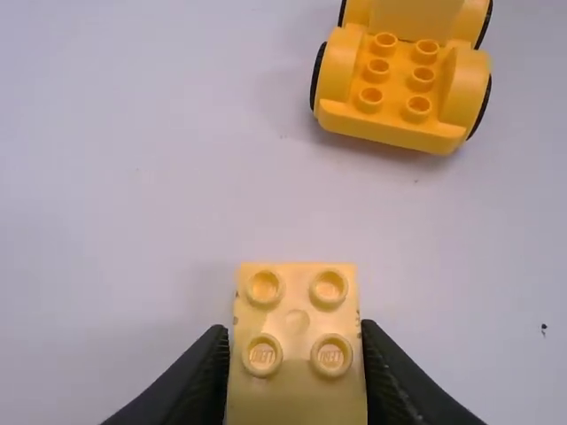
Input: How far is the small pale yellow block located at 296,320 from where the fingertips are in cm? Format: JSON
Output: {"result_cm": 1}
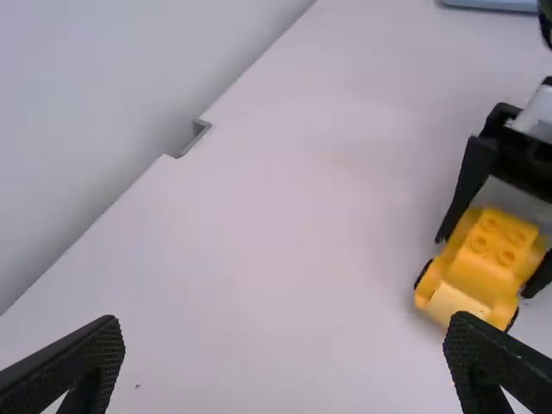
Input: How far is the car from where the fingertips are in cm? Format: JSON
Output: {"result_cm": 17}
